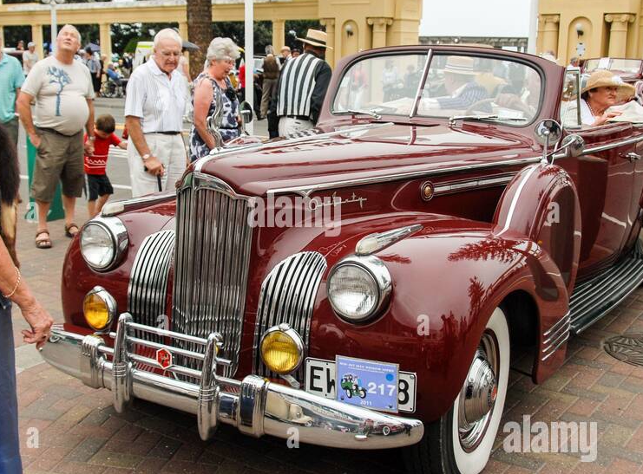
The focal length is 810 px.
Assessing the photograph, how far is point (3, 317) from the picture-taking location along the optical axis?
8.07 ft

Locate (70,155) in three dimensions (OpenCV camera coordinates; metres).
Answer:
(-2.25, -0.73, 7.19)

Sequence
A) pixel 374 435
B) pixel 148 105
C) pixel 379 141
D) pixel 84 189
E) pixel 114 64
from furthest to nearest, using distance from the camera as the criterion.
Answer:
pixel 114 64 > pixel 84 189 > pixel 148 105 > pixel 379 141 > pixel 374 435

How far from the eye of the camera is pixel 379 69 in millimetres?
5011

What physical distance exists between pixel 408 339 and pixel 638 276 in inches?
130

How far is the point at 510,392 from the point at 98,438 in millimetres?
2152

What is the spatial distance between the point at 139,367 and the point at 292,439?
0.75 m

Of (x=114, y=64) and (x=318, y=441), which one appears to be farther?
(x=114, y=64)

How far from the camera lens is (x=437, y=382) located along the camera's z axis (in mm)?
2879

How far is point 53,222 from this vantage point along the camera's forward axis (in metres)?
8.27

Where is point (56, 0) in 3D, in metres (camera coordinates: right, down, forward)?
(-9.08, -8.12, 27.56)

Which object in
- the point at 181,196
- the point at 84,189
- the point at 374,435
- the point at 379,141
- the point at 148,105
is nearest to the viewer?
the point at 374,435

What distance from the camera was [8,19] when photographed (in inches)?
1437

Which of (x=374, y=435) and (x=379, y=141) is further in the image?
(x=379, y=141)

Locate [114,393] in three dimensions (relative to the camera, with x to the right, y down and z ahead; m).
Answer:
(-0.82, 0.63, 3.18)

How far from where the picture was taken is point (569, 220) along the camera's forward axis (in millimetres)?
4225

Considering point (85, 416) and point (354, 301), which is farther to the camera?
point (85, 416)

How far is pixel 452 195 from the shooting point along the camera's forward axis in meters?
3.92

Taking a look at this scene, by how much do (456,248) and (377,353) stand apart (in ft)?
1.87

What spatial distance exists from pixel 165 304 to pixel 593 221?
116 inches

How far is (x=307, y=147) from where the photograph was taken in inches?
146

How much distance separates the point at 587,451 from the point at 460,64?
7.60ft

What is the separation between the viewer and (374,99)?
496cm
